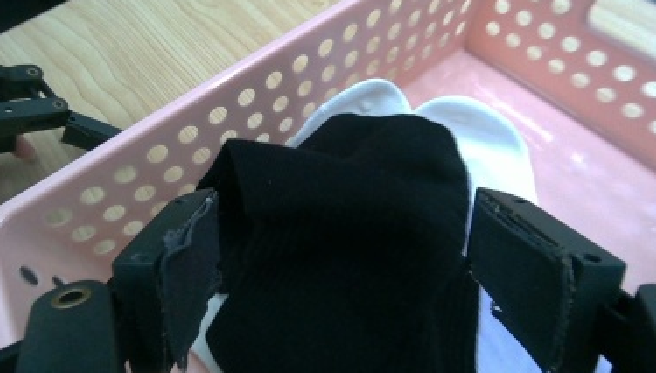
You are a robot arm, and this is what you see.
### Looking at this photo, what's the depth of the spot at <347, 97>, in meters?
The depth is 0.206 m.

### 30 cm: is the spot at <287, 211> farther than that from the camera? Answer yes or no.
No

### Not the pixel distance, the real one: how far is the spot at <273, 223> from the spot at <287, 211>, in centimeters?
My estimate is 0.8 cm.

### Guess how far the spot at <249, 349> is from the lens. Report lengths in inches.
It's roughly 5.7 in from the lens.

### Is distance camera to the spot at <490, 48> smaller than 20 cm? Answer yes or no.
No

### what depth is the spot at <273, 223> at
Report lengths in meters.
Depth: 0.139 m.

